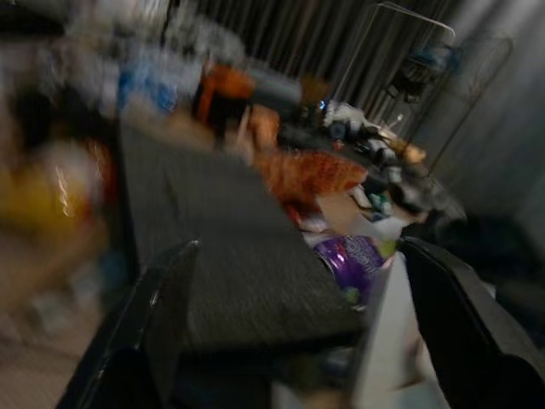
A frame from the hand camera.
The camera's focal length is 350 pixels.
Point to a purple wrapper.
(352, 256)
